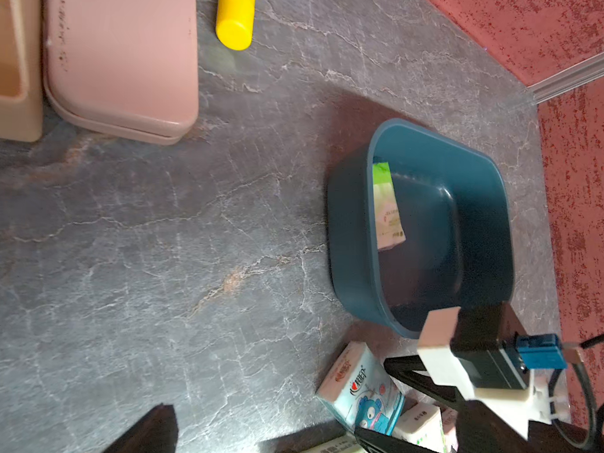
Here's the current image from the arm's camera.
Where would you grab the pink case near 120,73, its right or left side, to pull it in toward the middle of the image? right
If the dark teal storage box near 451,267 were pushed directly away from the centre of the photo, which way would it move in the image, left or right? right
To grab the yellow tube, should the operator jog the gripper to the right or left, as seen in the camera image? left
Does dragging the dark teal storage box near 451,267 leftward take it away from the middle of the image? no
